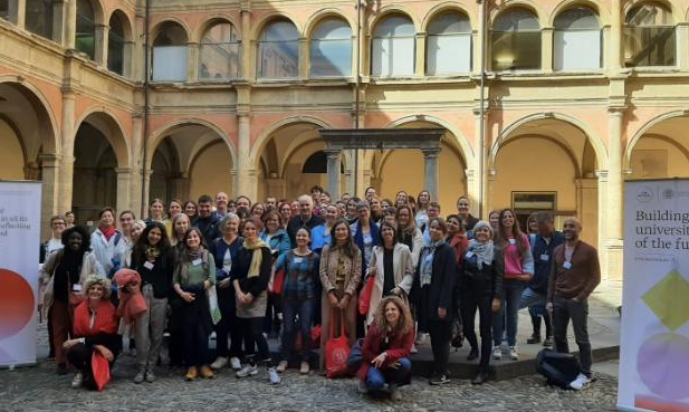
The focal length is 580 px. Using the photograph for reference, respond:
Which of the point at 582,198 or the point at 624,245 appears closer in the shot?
the point at 624,245

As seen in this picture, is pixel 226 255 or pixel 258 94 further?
pixel 258 94

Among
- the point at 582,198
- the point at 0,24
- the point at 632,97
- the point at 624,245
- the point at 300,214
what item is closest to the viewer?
the point at 624,245

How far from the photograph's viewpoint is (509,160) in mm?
23109

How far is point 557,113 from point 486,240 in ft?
42.2

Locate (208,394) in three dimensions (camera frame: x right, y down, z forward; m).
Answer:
(-1.43, 1.99, 6.11)

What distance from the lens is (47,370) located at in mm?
7119

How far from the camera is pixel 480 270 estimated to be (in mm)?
6601

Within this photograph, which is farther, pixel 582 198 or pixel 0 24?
pixel 582 198

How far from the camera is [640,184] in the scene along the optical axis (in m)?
5.90

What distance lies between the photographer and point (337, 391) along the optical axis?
6.28m

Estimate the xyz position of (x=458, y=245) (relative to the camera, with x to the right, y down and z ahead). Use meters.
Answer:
(1.37, 0.47, 7.00)

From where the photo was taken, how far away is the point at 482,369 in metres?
6.73

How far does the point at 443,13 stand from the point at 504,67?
2628mm

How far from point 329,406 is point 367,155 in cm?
1406

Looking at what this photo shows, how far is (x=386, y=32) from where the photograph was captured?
757 inches

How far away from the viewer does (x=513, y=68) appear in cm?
1860

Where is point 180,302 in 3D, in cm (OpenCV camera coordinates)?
(-187, 109, 661)

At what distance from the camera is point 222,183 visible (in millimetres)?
24684

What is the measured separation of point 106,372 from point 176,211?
236 cm

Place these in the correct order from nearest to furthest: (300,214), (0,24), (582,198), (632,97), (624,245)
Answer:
1. (624,245)
2. (300,214)
3. (0,24)
4. (632,97)
5. (582,198)

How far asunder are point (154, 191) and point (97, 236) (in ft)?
55.6

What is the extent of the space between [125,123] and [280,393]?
15.9 metres
